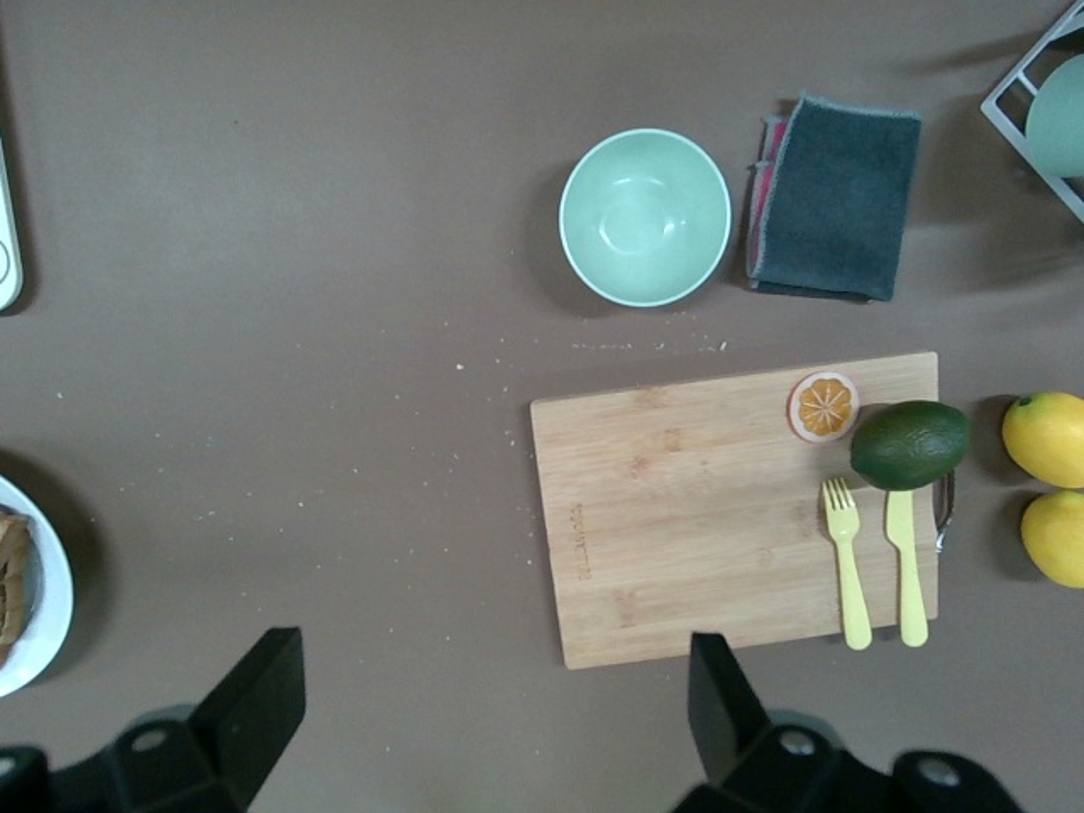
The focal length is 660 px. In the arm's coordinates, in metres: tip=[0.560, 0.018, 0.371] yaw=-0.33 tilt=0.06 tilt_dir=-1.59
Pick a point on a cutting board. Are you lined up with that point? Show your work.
Cutting board: pixel (683, 512)
Where the gripper would land: (519, 403)
Offset right in the picture ~ 0.133 m
Offset up in the picture ~ -0.091 m
Picture right, in the arm's axes = (cos(yaw), sin(yaw)) = (cos(-0.33), sin(-0.33)) = (0.946, -0.324)
Picture up, in the arm's axes = (-sin(yaw), cos(yaw)) = (0.324, 0.946)
Move = offset right * picture right + offset up * picture up = 0.133 * (0.946, -0.324) + (-0.091) * (0.324, 0.946) = (0.096, -0.129) m
Goal = tip + move = (0.560, 0.018) + (0.096, -0.129) = (0.656, -0.111) m
Length of the move = sqrt(0.096**2 + (-0.129)**2) = 0.161 m
Lined up (within 0.02 m)? 0.161 >= 0.02, so no
